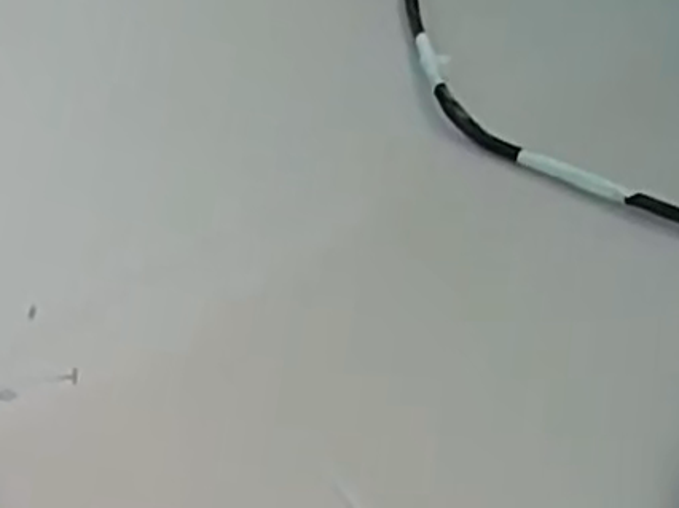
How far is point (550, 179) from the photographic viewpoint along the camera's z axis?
572mm

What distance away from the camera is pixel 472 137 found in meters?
0.590

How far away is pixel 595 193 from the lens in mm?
561

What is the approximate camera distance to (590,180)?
0.560 metres
